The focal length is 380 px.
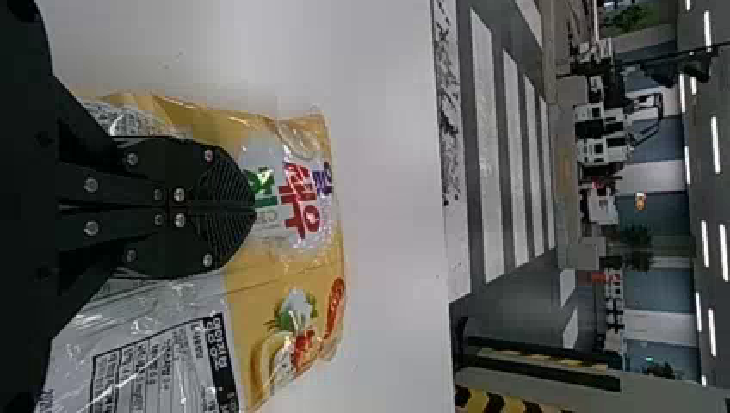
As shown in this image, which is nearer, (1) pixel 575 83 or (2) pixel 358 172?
(2) pixel 358 172

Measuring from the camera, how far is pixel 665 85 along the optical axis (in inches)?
203.34

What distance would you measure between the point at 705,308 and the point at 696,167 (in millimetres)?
3886

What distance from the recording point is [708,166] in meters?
8.924

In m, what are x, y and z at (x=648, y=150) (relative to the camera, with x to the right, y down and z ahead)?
(9.161, -1.799, 12.247)

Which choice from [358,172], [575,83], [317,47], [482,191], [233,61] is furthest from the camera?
[575,83]

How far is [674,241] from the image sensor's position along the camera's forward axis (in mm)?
11684

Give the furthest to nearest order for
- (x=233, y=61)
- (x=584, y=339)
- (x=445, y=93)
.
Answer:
(x=584, y=339) → (x=445, y=93) → (x=233, y=61)

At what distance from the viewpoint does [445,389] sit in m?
0.503

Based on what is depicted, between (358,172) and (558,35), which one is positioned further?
(558,35)

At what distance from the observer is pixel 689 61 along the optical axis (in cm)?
489.7

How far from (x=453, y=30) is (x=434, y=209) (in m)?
2.580

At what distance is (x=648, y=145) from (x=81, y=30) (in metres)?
15.382

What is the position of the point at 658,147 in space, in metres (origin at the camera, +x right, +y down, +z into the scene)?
(9.383, -1.889, 12.090)

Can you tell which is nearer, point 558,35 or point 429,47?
point 429,47

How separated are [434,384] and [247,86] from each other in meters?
0.416

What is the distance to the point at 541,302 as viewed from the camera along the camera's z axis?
469.2cm

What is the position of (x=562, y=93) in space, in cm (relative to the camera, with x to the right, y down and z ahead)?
(305.2, -177.8, 593.6)

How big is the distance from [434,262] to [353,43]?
0.933ft

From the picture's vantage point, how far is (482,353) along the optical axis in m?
2.667

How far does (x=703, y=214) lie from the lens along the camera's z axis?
9.826 meters

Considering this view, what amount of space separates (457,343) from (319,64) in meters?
2.328

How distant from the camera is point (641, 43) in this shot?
12.121 meters
